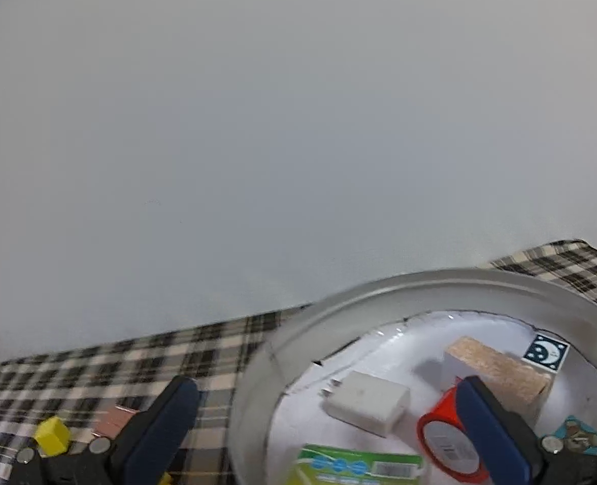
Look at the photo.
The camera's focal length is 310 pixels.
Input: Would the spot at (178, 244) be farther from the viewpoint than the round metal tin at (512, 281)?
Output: Yes.
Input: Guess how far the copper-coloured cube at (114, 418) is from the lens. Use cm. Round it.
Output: About 21 cm.
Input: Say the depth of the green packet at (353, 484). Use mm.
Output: About 116 mm.
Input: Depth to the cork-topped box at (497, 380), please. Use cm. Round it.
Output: About 14 cm.
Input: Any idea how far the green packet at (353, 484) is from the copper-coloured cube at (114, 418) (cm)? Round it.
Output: About 22 cm.
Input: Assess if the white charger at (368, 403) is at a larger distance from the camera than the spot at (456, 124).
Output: No.
